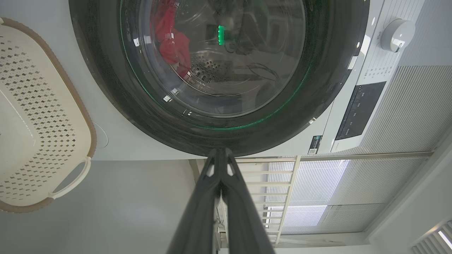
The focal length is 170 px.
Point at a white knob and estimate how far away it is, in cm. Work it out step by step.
Location: (397, 34)
Opposite edges: (393, 51), (402, 19)
Size in pixels = sqrt((402 - 393)^2 + (51 - 19)^2) = 33 px
Actual size: about 5.3 cm
Distance from the camera = focal length * actual size / size in pixels = 170 * 5.3 / 33 = 27.3 cm
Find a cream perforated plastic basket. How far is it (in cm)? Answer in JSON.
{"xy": [47, 133], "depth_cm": 41.1}
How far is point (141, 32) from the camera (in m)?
0.334
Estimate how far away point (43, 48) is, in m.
0.316
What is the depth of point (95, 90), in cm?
40.0
